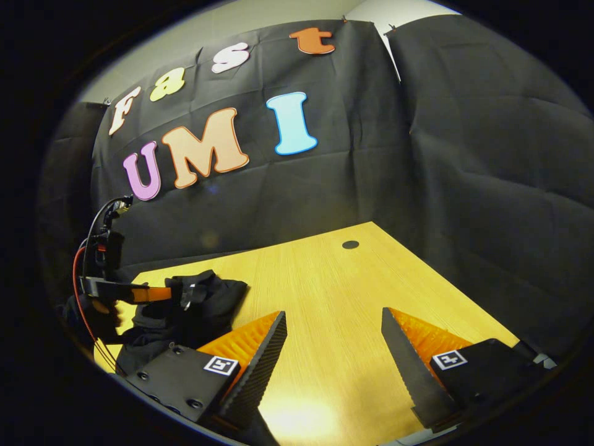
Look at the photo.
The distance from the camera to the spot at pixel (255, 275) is 561 mm.
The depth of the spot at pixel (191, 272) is 679 mm.
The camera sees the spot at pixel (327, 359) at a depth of 240 mm.
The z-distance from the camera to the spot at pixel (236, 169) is 795 mm.
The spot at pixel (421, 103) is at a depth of 632 mm.
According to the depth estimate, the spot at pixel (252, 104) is 705 mm from the camera.
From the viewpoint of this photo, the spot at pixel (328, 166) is 775 mm away.
